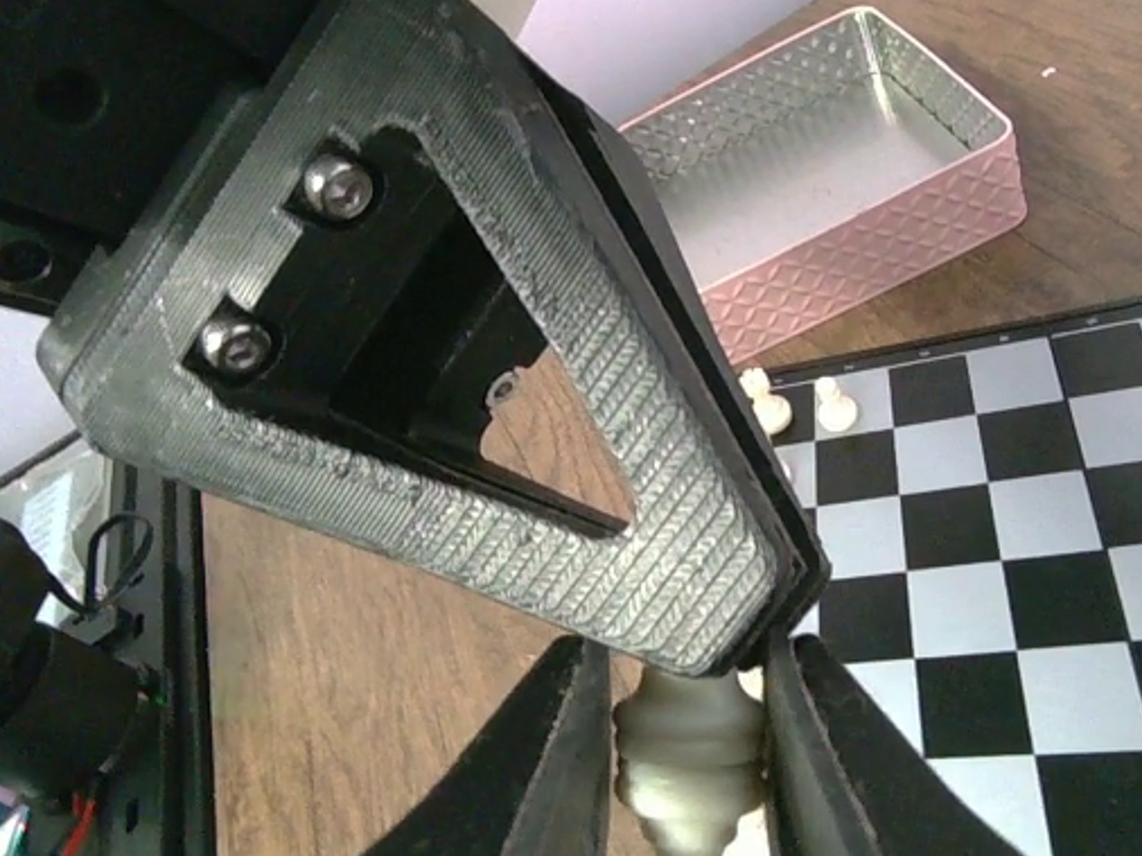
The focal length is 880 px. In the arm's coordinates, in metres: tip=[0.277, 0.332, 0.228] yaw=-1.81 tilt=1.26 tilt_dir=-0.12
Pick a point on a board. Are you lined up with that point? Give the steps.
Board: pixel (1104, 595)
Spot straight below the gripper: (685, 686)
Error right in the picture ≈ 0.071 m
Error up in the picture ≈ 0.104 m
Picture right, in the arm's axes = (cos(yaw), sin(yaw)) = (cos(-1.81), sin(-1.81)) = (-0.237, -0.972)
Picture up, in the arm's axes = (-sin(yaw), cos(yaw)) = (0.972, -0.237)
Move = error right × picture right + error up × picture up = 0.071 × (-0.237, -0.972) + 0.104 × (0.972, -0.237) = (0.084, -0.094) m
Goal = tip + move = (0.277, 0.332) + (0.084, -0.094) = (0.361, 0.238) m
Length of the move = √(0.084² + (-0.094)²) = 0.126 m
Lined up (within 0.02 m)? 0.126 ≥ 0.02, so no
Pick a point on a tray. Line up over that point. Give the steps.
Tray: pixel (833, 166)
Spot straight below the gripper: (685, 686)
Error right in the picture ≈ 0.020 m
Error up in the picture ≈ 0.396 m
Picture right, in the arm's axes = (cos(yaw), sin(yaw)) = (cos(-1.81), sin(-1.81)) = (-0.237, -0.972)
Picture up, in the arm's axes = (-sin(yaw), cos(yaw)) = (0.972, -0.237)
Move = error right × picture right + error up × picture up = 0.020 × (-0.237, -0.972) + 0.396 × (0.972, -0.237) = (0.380, -0.113) m
Goal = tip + move = (0.277, 0.332) + (0.380, -0.113) = (0.657, 0.219) m
Length of the move = √(0.380² + (-0.113)²) = 0.396 m
Lined up already (within 0.02 m)? 0.396 ≥ 0.02, so no
